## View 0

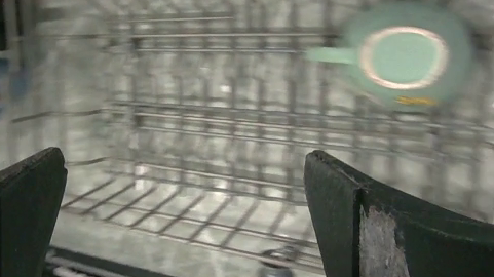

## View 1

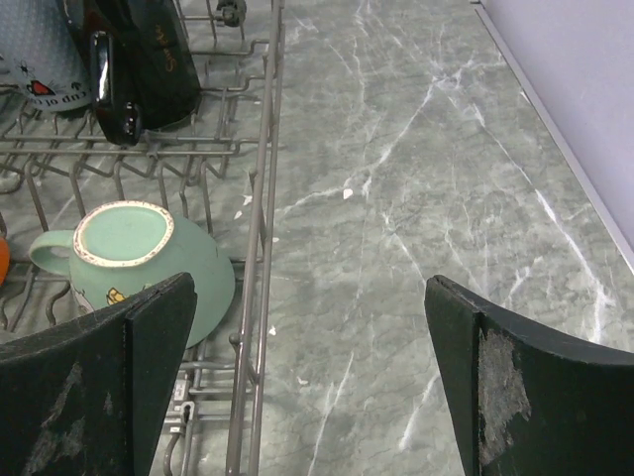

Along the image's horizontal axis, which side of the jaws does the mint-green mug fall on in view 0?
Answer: Right
